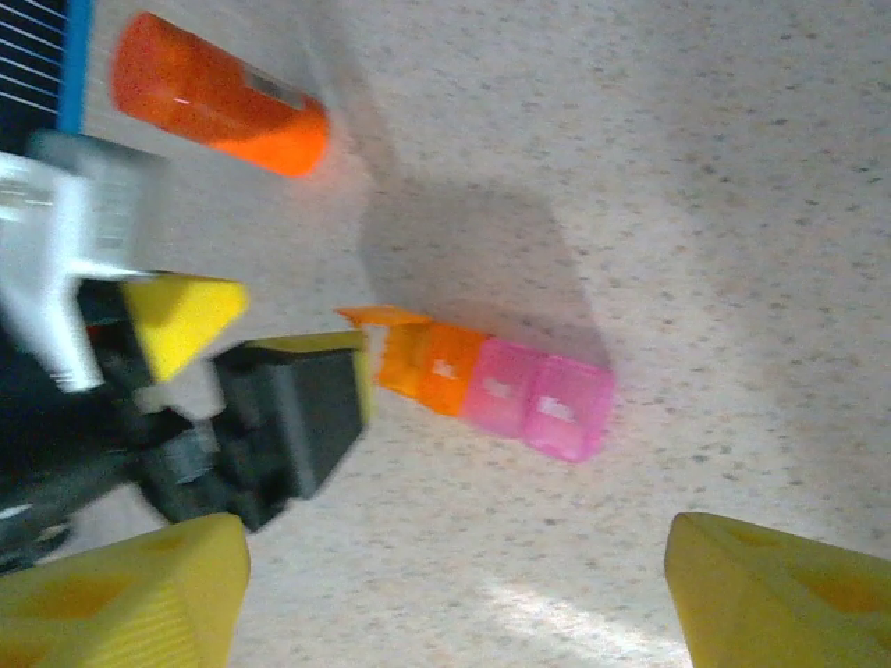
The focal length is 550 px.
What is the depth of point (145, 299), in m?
0.252
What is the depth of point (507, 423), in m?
0.230
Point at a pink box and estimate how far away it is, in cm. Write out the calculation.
Location: (571, 402)
Edge pixels: (557, 456), (580, 363)
Apparent size = sqrt((580 - 557)^2 + (456 - 363)^2) = 96 px
True size ≈ 3.9 cm
Distance from the camera = focal length * true size / apparent size = 550 * 3.9 / 96 = 22.3 cm
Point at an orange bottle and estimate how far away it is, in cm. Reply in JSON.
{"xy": [181, 84], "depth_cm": 26.7}
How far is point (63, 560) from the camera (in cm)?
7.2
